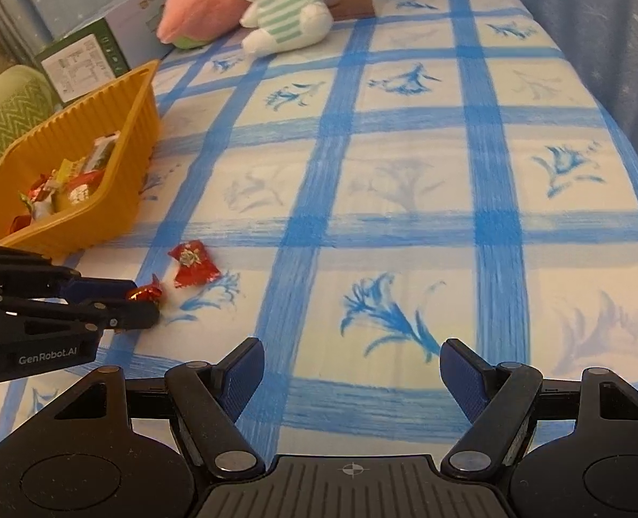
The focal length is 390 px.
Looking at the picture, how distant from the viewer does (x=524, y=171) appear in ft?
0.782

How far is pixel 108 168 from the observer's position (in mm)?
269

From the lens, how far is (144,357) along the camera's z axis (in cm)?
24.0

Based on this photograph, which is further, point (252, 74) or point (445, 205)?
point (252, 74)

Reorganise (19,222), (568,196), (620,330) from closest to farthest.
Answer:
1. (620,330)
2. (568,196)
3. (19,222)

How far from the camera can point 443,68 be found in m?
0.327

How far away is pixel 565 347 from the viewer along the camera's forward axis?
168mm

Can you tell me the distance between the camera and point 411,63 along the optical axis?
346mm

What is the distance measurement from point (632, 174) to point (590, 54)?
1.550 feet

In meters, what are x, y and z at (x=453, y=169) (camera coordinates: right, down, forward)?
(0.090, -0.061, 0.256)

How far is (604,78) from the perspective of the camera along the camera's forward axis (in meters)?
0.510

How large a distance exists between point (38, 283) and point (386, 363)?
213 mm

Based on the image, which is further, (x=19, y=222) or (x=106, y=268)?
(x=19, y=222)

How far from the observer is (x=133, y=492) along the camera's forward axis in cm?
4.8

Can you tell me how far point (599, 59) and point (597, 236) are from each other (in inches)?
21.06

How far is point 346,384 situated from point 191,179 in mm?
229

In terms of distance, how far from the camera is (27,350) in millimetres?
137

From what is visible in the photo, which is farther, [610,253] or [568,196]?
[568,196]

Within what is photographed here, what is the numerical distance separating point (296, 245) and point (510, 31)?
334 mm

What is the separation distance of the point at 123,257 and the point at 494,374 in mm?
295

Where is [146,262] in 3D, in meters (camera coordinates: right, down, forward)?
(-0.133, 0.003, 0.290)

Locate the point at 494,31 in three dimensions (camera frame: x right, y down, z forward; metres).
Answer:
(0.186, -0.249, 0.354)

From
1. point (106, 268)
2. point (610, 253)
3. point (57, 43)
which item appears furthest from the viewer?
point (57, 43)
